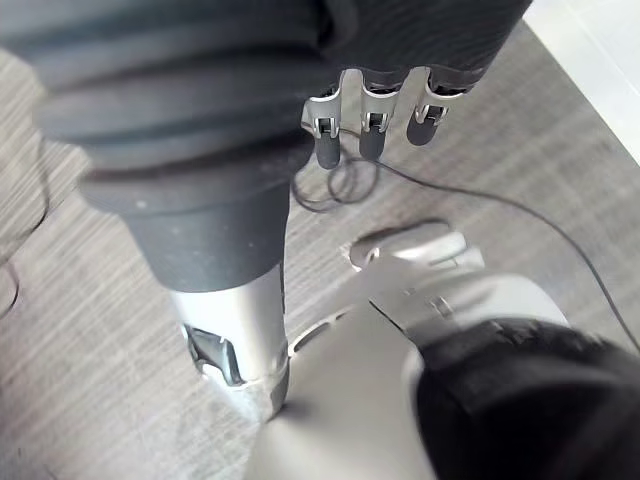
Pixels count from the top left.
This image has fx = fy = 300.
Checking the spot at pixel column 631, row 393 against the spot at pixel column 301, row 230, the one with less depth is the spot at pixel column 631, row 393.
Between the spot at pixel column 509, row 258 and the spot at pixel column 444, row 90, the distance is 59.5 cm.
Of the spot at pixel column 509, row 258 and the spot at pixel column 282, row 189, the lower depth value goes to the spot at pixel column 282, row 189.
